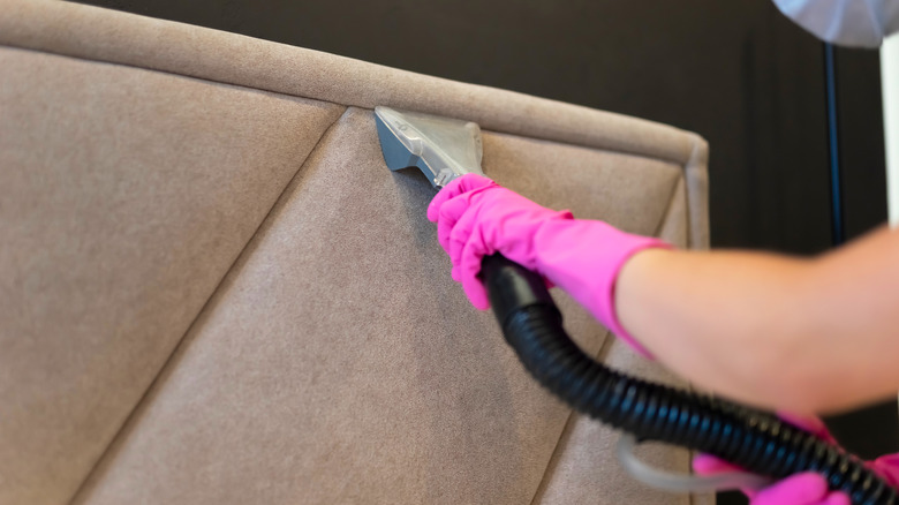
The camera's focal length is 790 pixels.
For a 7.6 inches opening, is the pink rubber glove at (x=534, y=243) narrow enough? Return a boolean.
True
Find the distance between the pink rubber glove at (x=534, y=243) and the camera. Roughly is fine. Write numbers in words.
Twenty-six inches.
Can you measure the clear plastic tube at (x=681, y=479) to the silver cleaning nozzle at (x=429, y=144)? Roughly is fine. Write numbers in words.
Seventeen inches.
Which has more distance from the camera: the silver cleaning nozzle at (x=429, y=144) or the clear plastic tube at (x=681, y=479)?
The silver cleaning nozzle.
